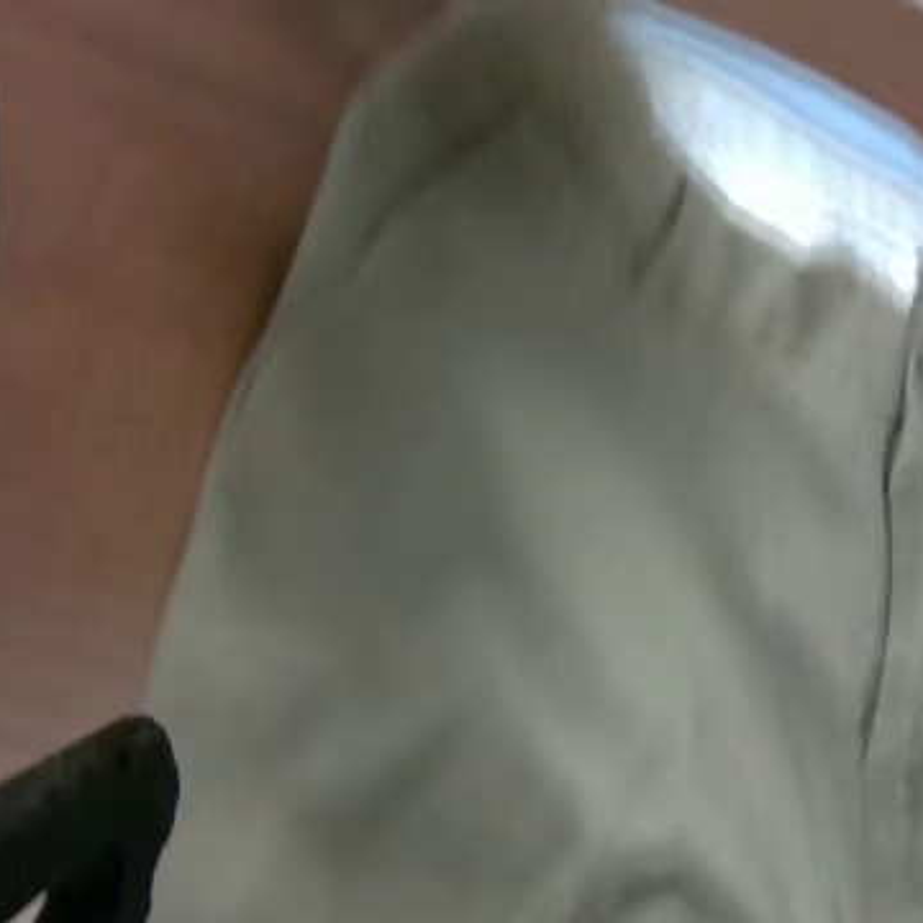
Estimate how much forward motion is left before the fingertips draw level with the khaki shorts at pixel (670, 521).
approx. 16.5 centimeters

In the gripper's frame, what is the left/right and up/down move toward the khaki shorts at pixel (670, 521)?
right: 3.3 centimeters; down: 6.5 centimeters

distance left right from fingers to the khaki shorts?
right: 3.3 centimeters

